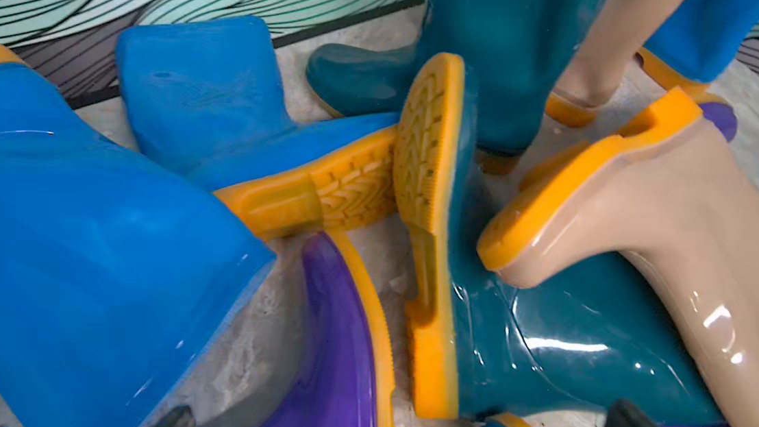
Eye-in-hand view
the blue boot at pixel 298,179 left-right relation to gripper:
left
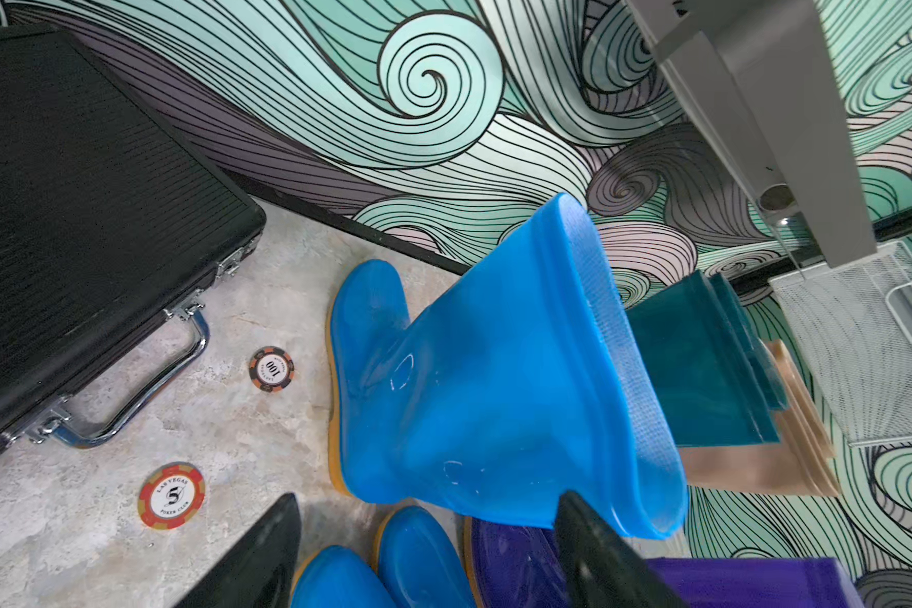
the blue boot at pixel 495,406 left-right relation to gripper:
right
